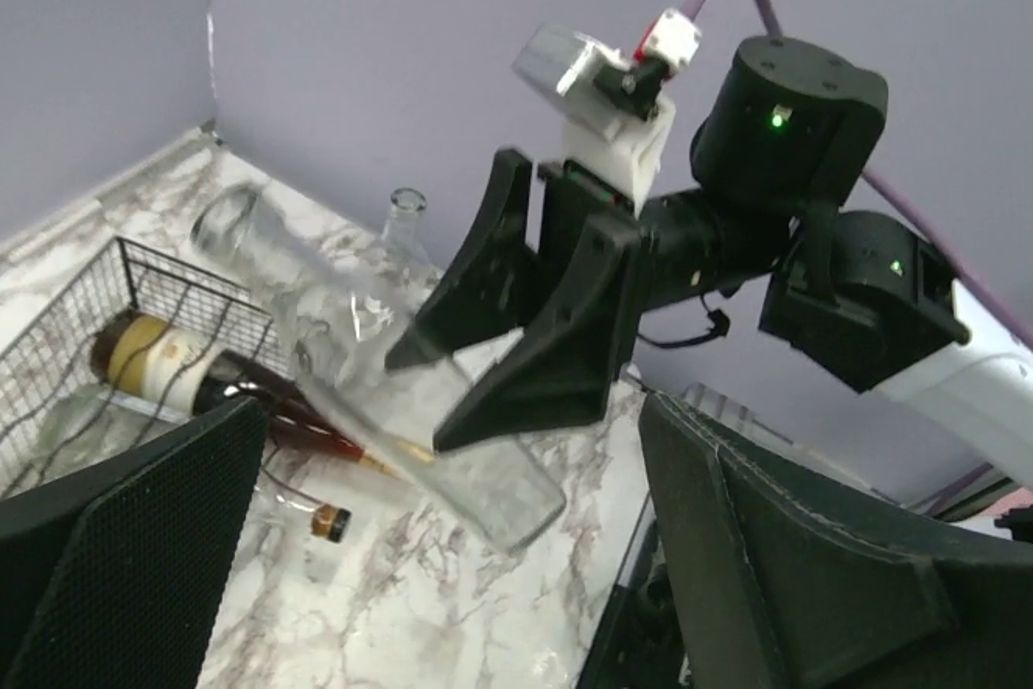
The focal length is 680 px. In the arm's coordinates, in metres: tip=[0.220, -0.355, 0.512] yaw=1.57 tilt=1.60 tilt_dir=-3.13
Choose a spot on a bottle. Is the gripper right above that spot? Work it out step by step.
Bottle: pixel (338, 308)
Spot straight below the gripper: below the image
Gap right in the image ~ -0.029 m
Gap up in the image ~ 0.087 m
Image right, in the arm's axes = (cos(yaw), sin(yaw)) = (cos(1.57), sin(1.57)) = (0.001, 1.000)
Image up, in the arm's axes = (-sin(yaw), cos(yaw)) = (-1.000, 0.001)
Move = gap right * image right + gap up * image up = -0.029 * (0.001, 1.000) + 0.087 * (-1.000, 0.001) = (-0.087, -0.029) m
Target = tip + move = (0.220, -0.355) + (-0.087, -0.029) = (0.133, -0.384) m
Length of the move = sqrt((-0.087)**2 + (-0.029)**2) = 0.092 m
Lined up (within 0.02 m)? 0.092 >= 0.02, so no
